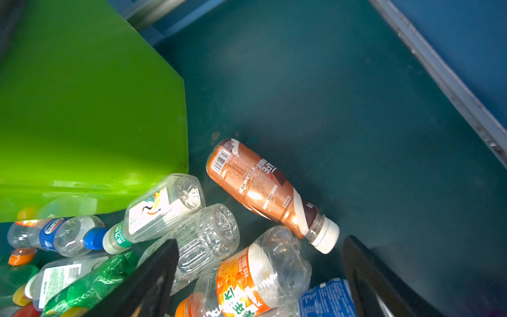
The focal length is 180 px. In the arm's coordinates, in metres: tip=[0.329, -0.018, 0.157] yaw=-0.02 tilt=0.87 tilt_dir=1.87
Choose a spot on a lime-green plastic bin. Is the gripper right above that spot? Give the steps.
Lime-green plastic bin: pixel (94, 140)
Spot straight below the gripper: (287, 230)
Gap right in the picture: about -0.160 m
Gap up in the picture: about 0.078 m
Picture right, in the arm's axes = (cos(yaw), sin(yaw)) = (cos(-0.02), sin(-0.02)) = (1.000, -0.020)
Picture up, in the arm's axes = (-sin(yaw), cos(yaw)) = (0.020, 1.000)
Move = gap right * picture right + gap up * picture up = -0.160 * (1.000, -0.020) + 0.078 * (0.020, 1.000) = (-0.158, 0.081) m
New position = tip + move = (0.329, -0.018) + (-0.158, 0.081) = (0.171, 0.063) m
Distance to move = sqrt((-0.158)^2 + 0.081^2) = 0.178 m
Lined up (within 0.02 m)? 0.178 >= 0.02, so no
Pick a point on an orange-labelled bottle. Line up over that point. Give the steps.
Orange-labelled bottle: pixel (240, 171)
Spot straight below the gripper: (287, 230)
Gap right in the picture: about -0.044 m
Gap up in the picture: about 0.058 m
Picture right, in the arm's axes = (cos(yaw), sin(yaw)) = (cos(-0.02), sin(-0.02)) = (1.000, -0.020)
Picture up, in the arm's axes = (-sin(yaw), cos(yaw)) = (0.020, 1.000)
Move = gap right * picture right + gap up * picture up = -0.044 * (1.000, -0.020) + 0.058 * (0.020, 1.000) = (-0.043, 0.059) m
New position = tip + move = (0.329, -0.018) + (-0.043, 0.059) = (0.286, 0.041) m
Distance to move = sqrt((-0.043)^2 + 0.059^2) = 0.073 m
Lined up before the move (within 0.02 m)? 0.073 >= 0.02, so no
